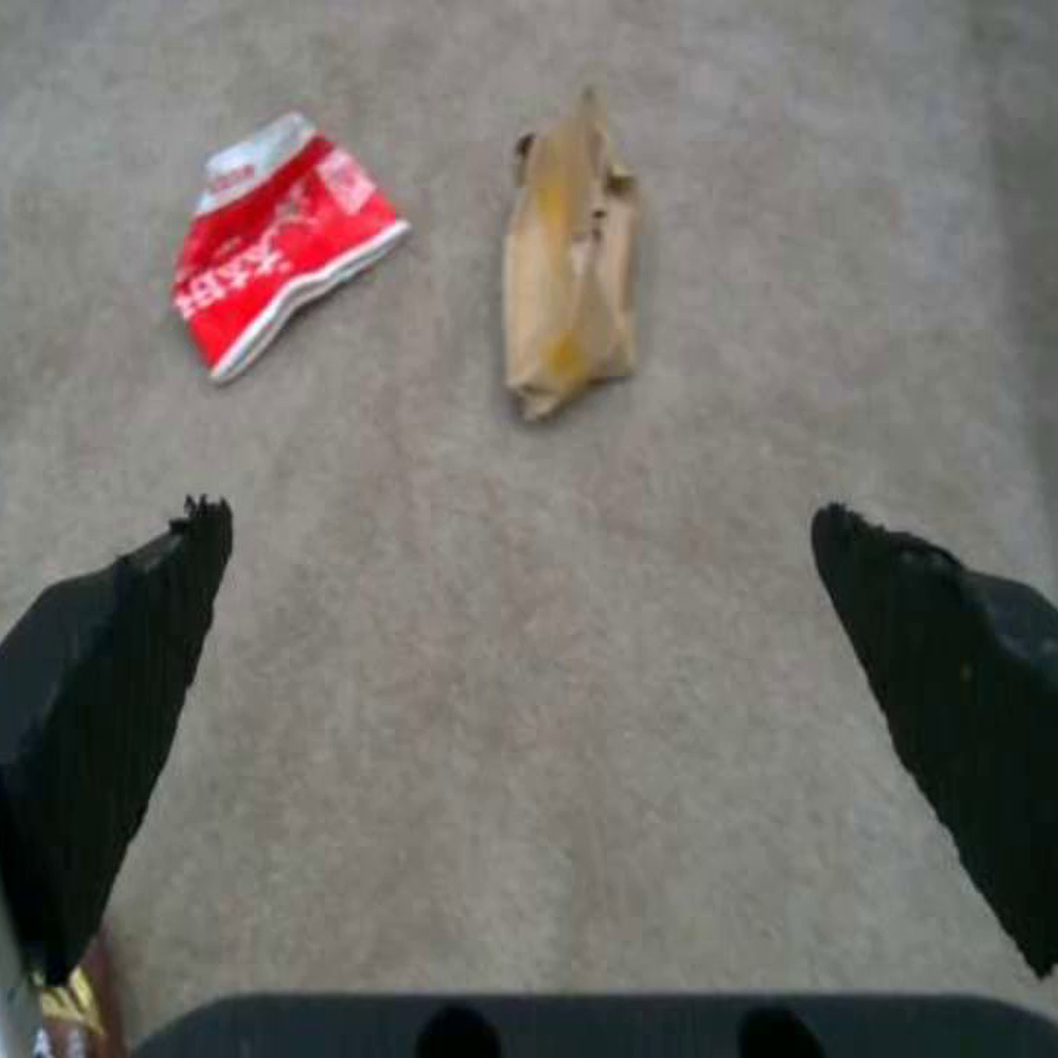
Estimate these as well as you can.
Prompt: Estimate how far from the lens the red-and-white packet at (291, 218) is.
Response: 49.1 cm

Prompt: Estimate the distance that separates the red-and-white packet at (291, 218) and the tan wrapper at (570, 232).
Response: 19.2 cm

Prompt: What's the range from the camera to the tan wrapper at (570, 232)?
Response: 44.3 cm

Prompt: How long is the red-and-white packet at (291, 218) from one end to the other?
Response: 14.9 cm

